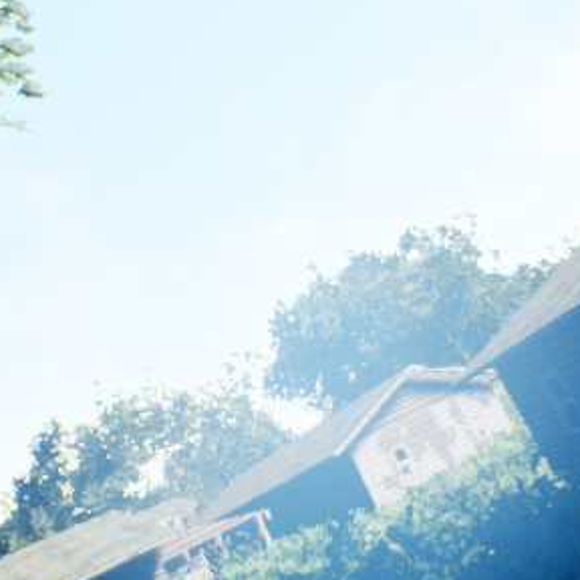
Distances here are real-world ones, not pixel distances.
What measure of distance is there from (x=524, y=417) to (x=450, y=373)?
15049 millimetres

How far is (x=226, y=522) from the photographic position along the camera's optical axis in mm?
26685

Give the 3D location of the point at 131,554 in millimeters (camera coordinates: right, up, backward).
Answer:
(-5694, -9697, -23332)

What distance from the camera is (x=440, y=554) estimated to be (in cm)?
497

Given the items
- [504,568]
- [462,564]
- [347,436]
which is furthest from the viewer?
[347,436]

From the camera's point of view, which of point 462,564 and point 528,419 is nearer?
point 462,564

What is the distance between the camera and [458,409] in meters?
32.0

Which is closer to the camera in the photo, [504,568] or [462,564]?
[504,568]

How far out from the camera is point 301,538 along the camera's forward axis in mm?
10091

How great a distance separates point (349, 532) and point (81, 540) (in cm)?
2225

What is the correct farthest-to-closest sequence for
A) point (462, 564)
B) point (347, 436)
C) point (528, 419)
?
point (347, 436)
point (528, 419)
point (462, 564)

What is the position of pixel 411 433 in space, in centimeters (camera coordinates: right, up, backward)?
(582, -688, -2996)

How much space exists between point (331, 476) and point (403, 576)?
2552 centimetres

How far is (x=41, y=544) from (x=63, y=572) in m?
5.05

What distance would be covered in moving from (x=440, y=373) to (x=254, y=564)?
22716mm

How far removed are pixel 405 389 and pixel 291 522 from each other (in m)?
11.1

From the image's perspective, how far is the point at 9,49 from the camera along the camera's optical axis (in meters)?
11.2

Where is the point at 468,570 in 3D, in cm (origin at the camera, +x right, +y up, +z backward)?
(138, -217, -480)

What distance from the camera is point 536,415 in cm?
1733

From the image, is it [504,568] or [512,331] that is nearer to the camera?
[504,568]

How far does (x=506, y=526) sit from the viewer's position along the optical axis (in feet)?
13.5

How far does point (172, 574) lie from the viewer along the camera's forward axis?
70834mm

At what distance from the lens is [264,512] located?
2770cm
